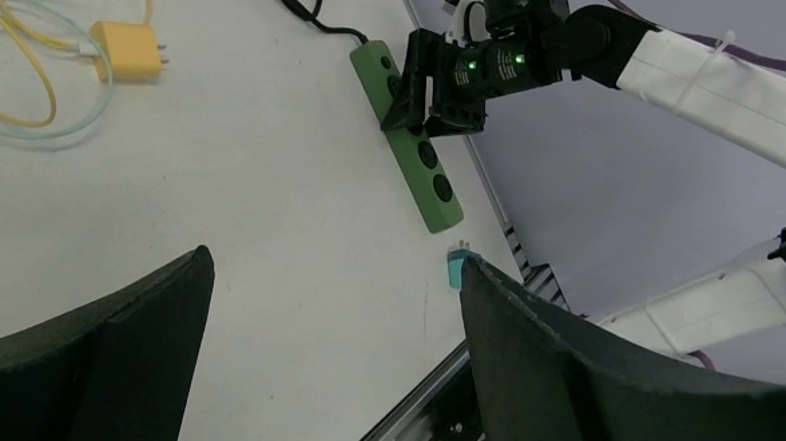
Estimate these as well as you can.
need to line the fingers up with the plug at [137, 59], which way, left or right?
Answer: left
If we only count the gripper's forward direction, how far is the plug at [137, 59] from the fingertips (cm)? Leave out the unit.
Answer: 26.9
